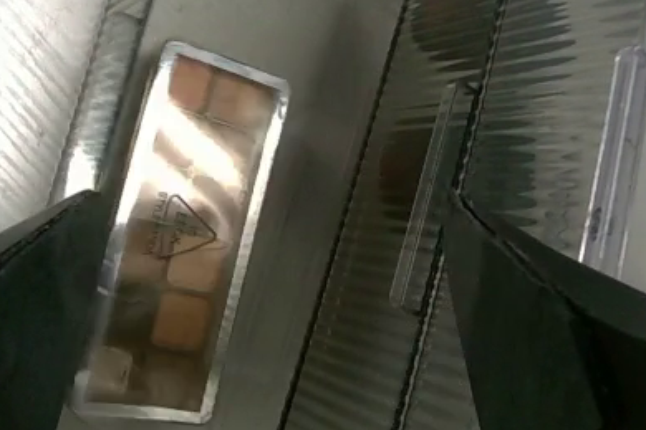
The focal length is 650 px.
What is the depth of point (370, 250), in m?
0.218
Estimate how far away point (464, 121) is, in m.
0.198
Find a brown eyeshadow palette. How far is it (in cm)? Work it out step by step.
Location: (209, 126)
Edge pixels: (138, 417), (226, 59)
Size in pixels = √((226 - 138)² + (417 - 59)²) = 369 px
True size ≈ 12.9 cm
Distance = focal length · true size / size in pixels = 650 · 12.9 / 369 = 22.7 cm
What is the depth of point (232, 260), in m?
0.240
